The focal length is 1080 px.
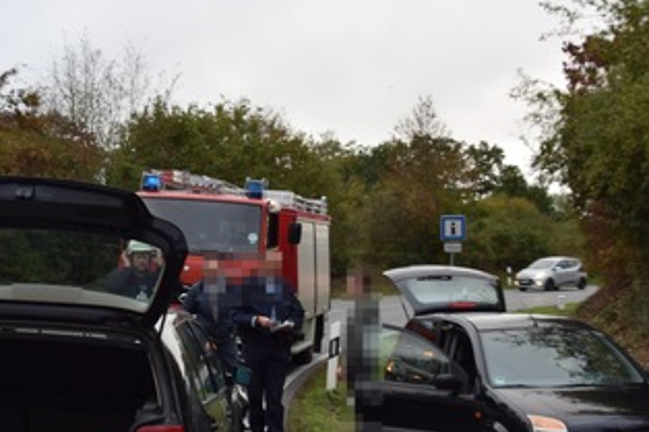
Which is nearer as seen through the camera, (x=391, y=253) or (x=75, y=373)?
(x=75, y=373)

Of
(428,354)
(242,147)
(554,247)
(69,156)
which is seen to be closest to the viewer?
(428,354)

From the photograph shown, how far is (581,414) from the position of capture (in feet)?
25.4

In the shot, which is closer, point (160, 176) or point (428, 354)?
point (428, 354)

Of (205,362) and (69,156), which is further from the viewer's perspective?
(69,156)

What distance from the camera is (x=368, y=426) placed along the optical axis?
9.25 metres

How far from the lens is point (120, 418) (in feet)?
19.3

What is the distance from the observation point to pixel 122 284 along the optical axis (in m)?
5.43

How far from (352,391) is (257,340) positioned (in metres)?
1.13

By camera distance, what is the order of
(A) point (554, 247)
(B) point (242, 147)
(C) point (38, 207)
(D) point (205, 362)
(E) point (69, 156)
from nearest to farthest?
1. (C) point (38, 207)
2. (D) point (205, 362)
3. (E) point (69, 156)
4. (B) point (242, 147)
5. (A) point (554, 247)

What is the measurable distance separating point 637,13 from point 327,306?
876 cm

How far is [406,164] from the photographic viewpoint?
184 feet

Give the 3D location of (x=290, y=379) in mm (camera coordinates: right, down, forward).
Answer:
(-530, 2496, 16484)

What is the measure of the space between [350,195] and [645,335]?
4247 cm

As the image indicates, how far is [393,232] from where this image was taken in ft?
172

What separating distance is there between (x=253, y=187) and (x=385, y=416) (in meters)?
6.87

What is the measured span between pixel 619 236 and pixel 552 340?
1024cm

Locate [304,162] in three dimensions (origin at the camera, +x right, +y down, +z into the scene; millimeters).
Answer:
(-977, -2594, 52137)

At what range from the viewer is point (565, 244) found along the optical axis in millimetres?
58686

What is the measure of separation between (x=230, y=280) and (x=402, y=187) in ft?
147

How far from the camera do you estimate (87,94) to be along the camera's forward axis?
38780mm

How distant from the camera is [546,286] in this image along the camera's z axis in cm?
4714

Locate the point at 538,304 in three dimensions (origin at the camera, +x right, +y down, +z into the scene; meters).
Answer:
(6.71, 2.80, 34.50)
